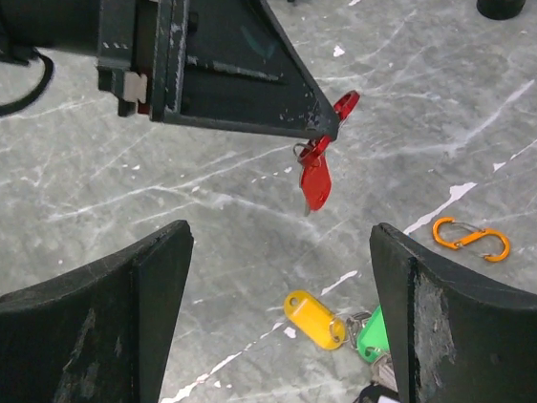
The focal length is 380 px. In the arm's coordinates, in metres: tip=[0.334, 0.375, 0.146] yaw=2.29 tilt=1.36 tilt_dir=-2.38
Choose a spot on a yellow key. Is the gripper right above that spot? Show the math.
Yellow key: pixel (327, 329)
Spot straight below the gripper: (324, 294)
Gap right in the picture ≈ 0.001 m
Gap up in the picture ≈ -0.025 m
Picture right, in the arm's axes = (cos(yaw), sin(yaw)) = (cos(2.29), sin(2.29)) = (-0.659, 0.752)
Picture up, in the arm's axes = (-sin(yaw), cos(yaw)) = (-0.752, -0.659)
Move = gap right × picture right + gap up × picture up = 0.001 × (-0.659, 0.752) + (-0.025) × (-0.752, -0.659) = (0.018, 0.017) m
Goal = tip + move = (0.334, 0.375) + (0.018, 0.017) = (0.352, 0.392) m
Length of the move = √(0.018² + 0.017²) = 0.025 m
Lined up (within 0.02 m)? 0.025 ≥ 0.02, so no
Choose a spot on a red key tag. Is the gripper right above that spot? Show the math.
Red key tag: pixel (316, 181)
Spot straight below the gripper: (324, 294)
Gap right in the picture ≈ 0.007 m, ignoring height (the point only appears left of the landing spot because of the viewpoint)
Gap up in the picture ≈ 0.039 m
Picture right, in the arm's axes = (cos(yaw), sin(yaw)) = (cos(2.29), sin(2.29)) = (-0.659, 0.752)
Picture up, in the arm's axes = (-sin(yaw), cos(yaw)) = (-0.752, -0.659)
Move = gap right × picture right + gap up × picture up = 0.007 × (-0.659, 0.752) + 0.039 × (-0.752, -0.659) = (-0.034, -0.020) m
Goal = tip + move = (0.334, 0.375) + (-0.034, -0.020) = (0.300, 0.355) m
Length of the move = √((-0.034)² + (-0.020)²) = 0.039 m
Lined up (within 0.02 m)? 0.039 ≥ 0.02, so no
